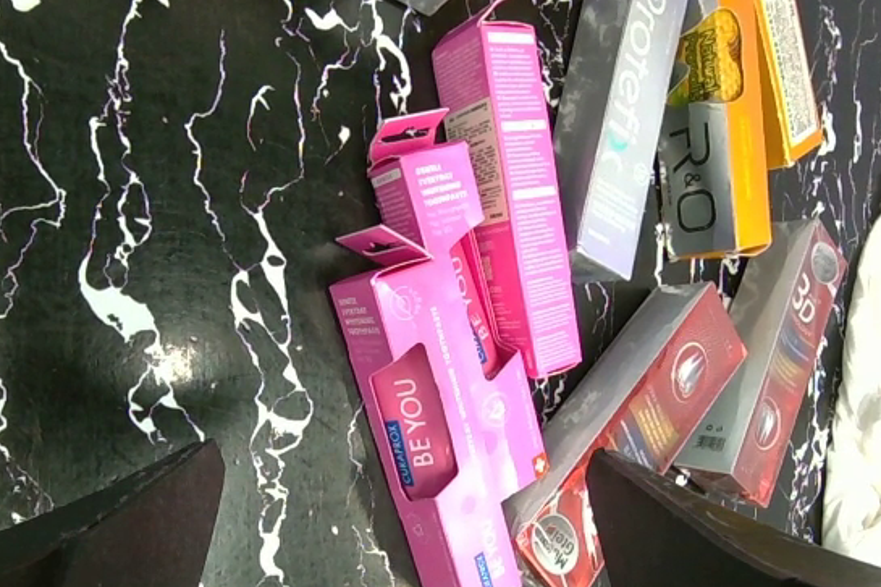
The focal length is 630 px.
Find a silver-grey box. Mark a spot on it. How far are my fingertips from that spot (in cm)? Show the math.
Where the fingertips would meet: pixel (408, 463), depth ≈ 14.9 cm
Silver-grey box: pixel (628, 36), depth ≈ 31.7 cm
Ahead = object depth − fingertip depth = 31.7 − 14.9 = 16.8 cm
Right of the fingertips ≈ 10.9 cm
Down from the fingertips ≈ -19.4 cm
Distance = √(ahead² + right² + down²) = √(16.8² + 10.9² + (-19.4)²) = 27.9 cm
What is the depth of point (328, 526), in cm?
28.3
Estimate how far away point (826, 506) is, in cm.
53.0
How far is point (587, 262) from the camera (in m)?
0.315
